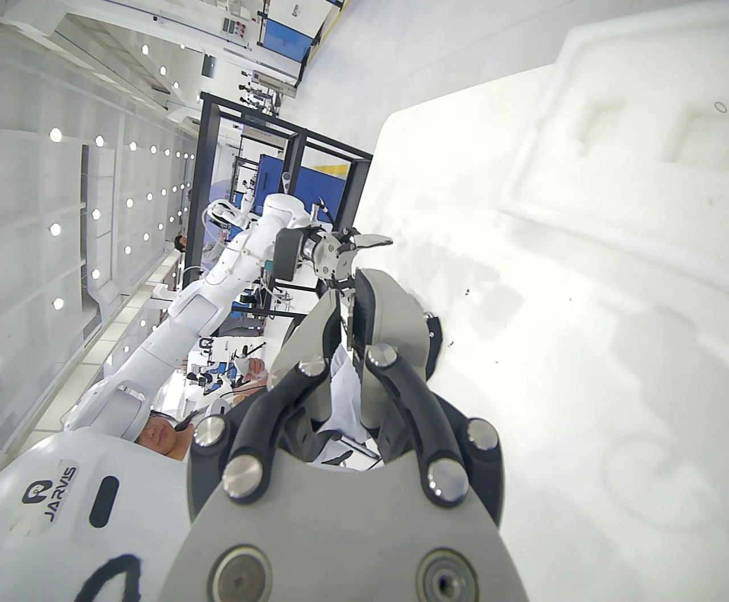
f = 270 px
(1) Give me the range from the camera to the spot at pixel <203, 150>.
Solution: ~92.9 centimetres.
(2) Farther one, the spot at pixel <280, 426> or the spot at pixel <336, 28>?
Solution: The spot at pixel <336, 28>.
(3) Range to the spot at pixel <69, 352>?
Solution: ~426.7 centimetres.
